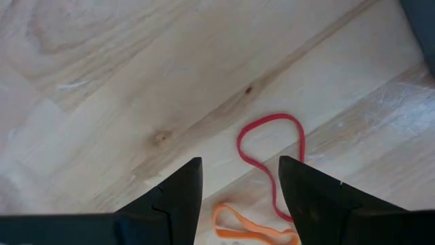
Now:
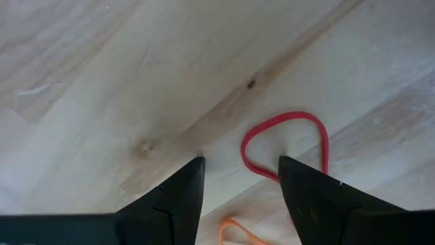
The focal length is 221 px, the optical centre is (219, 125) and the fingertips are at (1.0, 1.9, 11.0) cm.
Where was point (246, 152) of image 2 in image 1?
[241, 145]
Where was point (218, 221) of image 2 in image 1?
[213, 206]
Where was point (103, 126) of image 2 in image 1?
[125, 118]
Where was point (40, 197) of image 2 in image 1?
[58, 179]
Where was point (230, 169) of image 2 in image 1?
[227, 159]
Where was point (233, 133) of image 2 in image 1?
[231, 128]
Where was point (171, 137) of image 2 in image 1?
[181, 129]
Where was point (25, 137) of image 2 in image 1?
[56, 124]
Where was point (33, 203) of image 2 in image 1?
[51, 184]
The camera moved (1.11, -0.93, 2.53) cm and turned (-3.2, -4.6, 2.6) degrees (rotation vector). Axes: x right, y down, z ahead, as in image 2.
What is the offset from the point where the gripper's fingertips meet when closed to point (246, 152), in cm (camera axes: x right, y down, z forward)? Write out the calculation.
In image 1: (241, 145)
Lens distortion: small
Without the rotation = (241, 145) rotated by (3.2, 4.6, -2.6) degrees = (260, 131)
Shift in y = 131 − 152 = -21 px
Pixels from centre = 131 − 125 = 6 px
Depth = (focal length × move down − pixels from centre × move ahead) / shift = (221 × (-0.93) − 6 × 2.53) / (-21) = (-205.53 − 15.18) / (-21) = -220.71 / (-21) = 10.5 cm
Right of the camera = (x − centre x) × depth / focal length = (246 − 219) × 10.5 / 221 = 1.3 cm
Down from the camera = (y − centre y) × depth / focal length = (152 − 125) × 10.5 / 221 = 1.3 cm
Offset = (right, down, depth) − fingertips = (1.3, 1.3, 10.5) − (1.0, 1.9, 11.0) = (0.3, -0.6, -0.5) cm
Is that point where the fingertips would close? yes
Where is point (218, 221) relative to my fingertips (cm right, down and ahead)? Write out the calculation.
In image 1: (213, 206)
Lens distortion: small
Without the rotation = (213, 206) rotated by (3.2, 4.6, -2.6) degrees = (234, 192)
Shift in y = 192 − 221 = -29 px
Pixels from centre = 192 − 125 = 67 px
Depth = (focal length × move down − pixels from centre × move ahead) / shift = (221 × (-0.93) − 67 × 2.53) / (-29) = (-205.53 − 169.51) / (-29) = -375.04 / (-29) = 12.9 cm
Right of the camera = (x − centre x) × depth / focal length = (218 − 219) × 12.9 / 221 = -0.1 cm
Down from the camera = (y − centre y) × depth / focal length = (221 − 125) × 12.9 / 221 = 5.6 cm
Offset = (right, down, depth) − fingertips = (-0.1, 5.6, 12.9) − (1.0, 1.9, 11.0) = (-1.1, 3.7, 1.9) cm
Is that point where the fingertips would close? no
